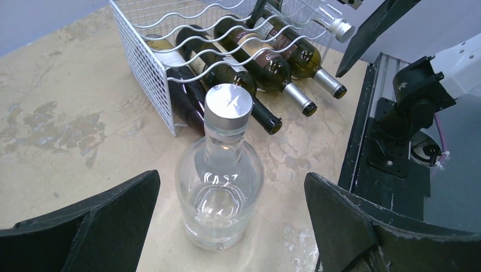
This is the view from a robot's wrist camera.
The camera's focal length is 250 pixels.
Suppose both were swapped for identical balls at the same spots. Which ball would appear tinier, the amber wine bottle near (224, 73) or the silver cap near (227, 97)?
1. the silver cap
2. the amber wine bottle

2

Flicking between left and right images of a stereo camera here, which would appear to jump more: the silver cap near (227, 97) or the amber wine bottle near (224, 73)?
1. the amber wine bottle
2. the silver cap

2

